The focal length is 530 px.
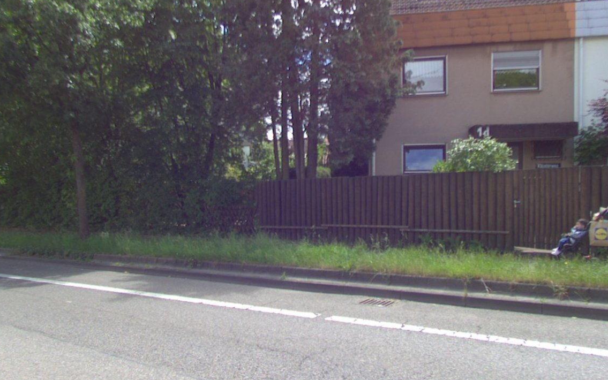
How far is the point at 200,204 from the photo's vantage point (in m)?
17.9

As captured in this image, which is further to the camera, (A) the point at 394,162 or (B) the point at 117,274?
(A) the point at 394,162

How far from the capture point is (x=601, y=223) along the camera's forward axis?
9.02 meters

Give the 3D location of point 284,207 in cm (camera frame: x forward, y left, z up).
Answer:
(1483, 56, -47)

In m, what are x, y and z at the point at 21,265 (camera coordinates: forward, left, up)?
(14.26, 7.70, -2.00)

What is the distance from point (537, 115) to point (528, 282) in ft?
33.6

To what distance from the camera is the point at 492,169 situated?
11656 mm

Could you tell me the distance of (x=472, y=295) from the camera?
774 centimetres

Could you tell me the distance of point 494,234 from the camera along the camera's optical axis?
11391mm

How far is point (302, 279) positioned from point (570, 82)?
451 inches

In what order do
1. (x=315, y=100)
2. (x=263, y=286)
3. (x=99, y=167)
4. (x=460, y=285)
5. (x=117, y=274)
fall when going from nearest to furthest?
(x=460, y=285) < (x=263, y=286) < (x=117, y=274) < (x=315, y=100) < (x=99, y=167)

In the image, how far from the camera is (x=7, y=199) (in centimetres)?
2724

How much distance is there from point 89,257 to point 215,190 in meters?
4.44

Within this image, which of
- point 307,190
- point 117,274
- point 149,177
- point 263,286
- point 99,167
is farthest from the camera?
point 99,167

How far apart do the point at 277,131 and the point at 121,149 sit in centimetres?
623

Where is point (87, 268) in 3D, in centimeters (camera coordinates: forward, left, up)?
(1270, 524, -185)

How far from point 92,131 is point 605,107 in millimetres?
15728

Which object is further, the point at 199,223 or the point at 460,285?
the point at 199,223

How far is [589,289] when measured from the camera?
7169mm

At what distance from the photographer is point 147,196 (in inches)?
717

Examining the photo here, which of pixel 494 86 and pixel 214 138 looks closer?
pixel 494 86

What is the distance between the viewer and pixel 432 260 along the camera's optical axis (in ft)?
29.0

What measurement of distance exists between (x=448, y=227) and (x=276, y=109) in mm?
5091
